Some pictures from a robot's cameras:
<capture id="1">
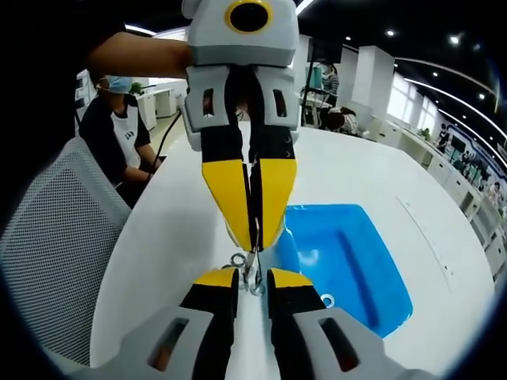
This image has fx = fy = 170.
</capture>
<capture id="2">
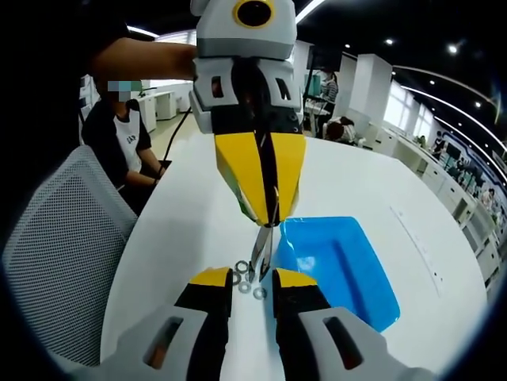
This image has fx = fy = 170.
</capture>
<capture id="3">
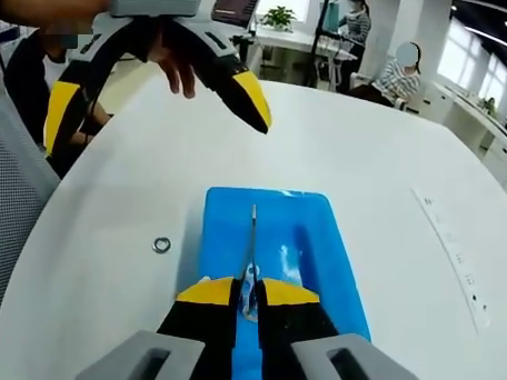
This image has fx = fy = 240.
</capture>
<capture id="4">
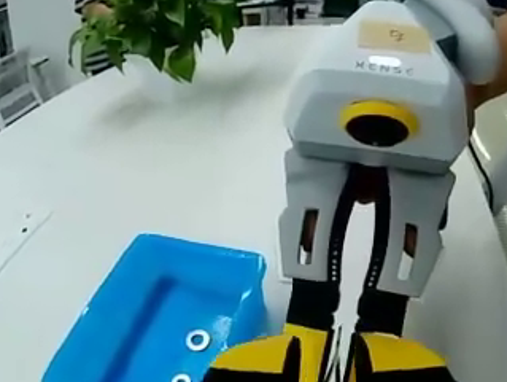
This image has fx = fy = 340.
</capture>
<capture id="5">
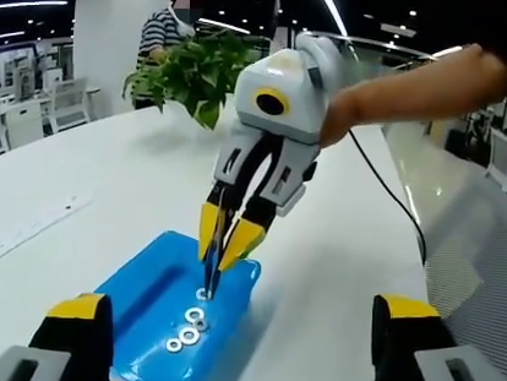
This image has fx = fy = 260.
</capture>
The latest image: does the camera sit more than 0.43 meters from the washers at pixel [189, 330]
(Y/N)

N

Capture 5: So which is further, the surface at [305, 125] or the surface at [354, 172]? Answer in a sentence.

For the surface at [305, 125] versus the surface at [354, 172], the deeper object is the surface at [354, 172].

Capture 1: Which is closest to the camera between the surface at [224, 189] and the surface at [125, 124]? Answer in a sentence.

Out of the surface at [224, 189] and the surface at [125, 124], closest to the camera is the surface at [224, 189].

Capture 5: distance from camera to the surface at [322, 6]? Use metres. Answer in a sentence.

As far as I can tell, the surface at [322, 6] is 3.972 meters from the camera.

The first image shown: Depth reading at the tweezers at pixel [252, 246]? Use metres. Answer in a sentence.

The distance between the lens and the tweezers at pixel [252, 246] is 0.083 meters.

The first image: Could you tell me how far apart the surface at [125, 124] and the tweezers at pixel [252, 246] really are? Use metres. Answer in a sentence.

The real-world distance between the surface at [125, 124] and the tweezers at pixel [252, 246] is approximately 0.780 meters.

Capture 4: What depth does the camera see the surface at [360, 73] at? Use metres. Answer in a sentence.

Measured from the camera, the surface at [360, 73] is 0.097 meters away.

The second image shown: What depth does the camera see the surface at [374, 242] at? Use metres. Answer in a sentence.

In camera coordinates, the surface at [374, 242] has a depth of 0.251 meters.

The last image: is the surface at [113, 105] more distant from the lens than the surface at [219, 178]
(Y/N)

Y

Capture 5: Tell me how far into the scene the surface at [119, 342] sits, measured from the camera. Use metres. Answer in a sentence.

The depth of the surface at [119, 342] is 0.198 meters.

